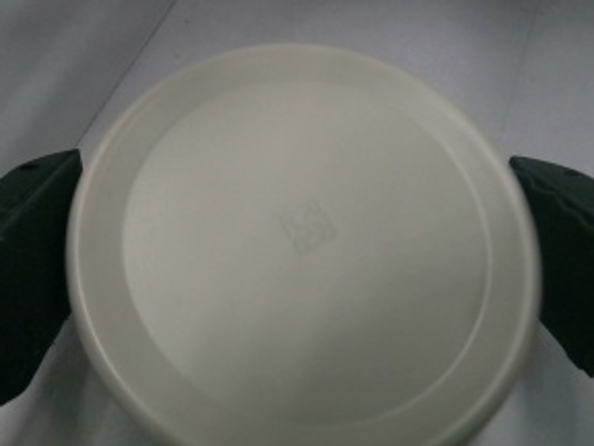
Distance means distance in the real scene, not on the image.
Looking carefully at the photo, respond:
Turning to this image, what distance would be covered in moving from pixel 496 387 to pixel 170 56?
0.334 ft

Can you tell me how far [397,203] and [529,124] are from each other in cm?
6.2

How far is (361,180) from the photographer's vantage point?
0.079m

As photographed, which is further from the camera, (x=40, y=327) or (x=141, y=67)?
(x=141, y=67)

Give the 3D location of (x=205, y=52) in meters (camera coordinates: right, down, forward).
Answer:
(-0.024, -0.044, 0.114)

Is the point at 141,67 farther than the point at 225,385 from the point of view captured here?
Yes

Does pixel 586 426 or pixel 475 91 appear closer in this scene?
pixel 586 426

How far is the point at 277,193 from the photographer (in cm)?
7.6

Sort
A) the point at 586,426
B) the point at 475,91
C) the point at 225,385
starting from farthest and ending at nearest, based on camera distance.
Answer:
the point at 475,91
the point at 586,426
the point at 225,385

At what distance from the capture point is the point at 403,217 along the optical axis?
0.251ft

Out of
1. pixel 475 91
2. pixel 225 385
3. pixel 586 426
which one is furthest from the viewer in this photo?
pixel 475 91

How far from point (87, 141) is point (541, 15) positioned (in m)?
0.129

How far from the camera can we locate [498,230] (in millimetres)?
76

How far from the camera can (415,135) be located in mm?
82

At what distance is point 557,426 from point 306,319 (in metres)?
0.062

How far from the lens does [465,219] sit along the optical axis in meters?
0.077

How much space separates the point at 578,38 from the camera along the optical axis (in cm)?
13.0

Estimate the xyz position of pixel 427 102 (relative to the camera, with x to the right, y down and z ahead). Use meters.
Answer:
(0.023, -0.022, 0.082)

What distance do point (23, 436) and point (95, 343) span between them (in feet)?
0.122

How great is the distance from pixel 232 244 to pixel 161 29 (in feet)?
0.243

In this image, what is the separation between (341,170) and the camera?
0.079 metres

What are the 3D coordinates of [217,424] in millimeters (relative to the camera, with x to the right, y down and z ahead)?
(-11, 27, 61)

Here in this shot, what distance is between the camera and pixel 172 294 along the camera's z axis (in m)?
0.068
